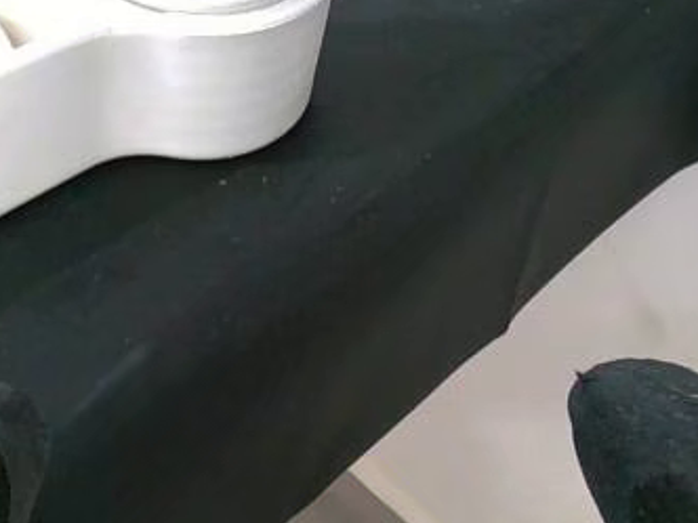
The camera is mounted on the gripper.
Depth of pixel (539, 45) minus depth of pixel (186, 103)? Report lengths in cm.
=> 7.5 cm
Give the depth of pixel (106, 257) relative to the camera. Report lengths in cm.
=> 20.6 cm
What's the spatial distance between pixel (551, 97) and pixel (186, 103)? Report lengths in cm.
=> 13.2 cm
Can you tell me whether pixel (551, 97) or pixel (139, 11) is closer to the camera?
=> pixel (139, 11)
What's the range from the camera to pixel (167, 236)? Report lengths in cm.
=> 21.4 cm
